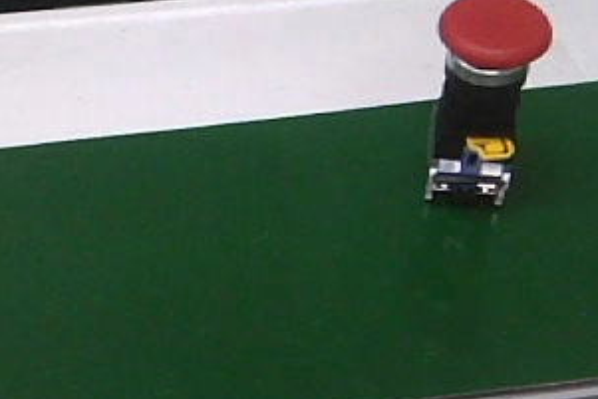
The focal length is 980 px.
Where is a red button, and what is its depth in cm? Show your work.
Location: (497, 32)
Edges: (440, 30), (551, 30)
Size in the image = 551 − 440 = 111 px
Actual size ≈ 3.7 cm
Depth = focal length × actual size ÷ size in the image = 980 × 3.7 ÷ 111 = 32.7 cm
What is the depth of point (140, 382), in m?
0.333
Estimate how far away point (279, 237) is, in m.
0.374
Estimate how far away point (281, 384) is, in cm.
33.1
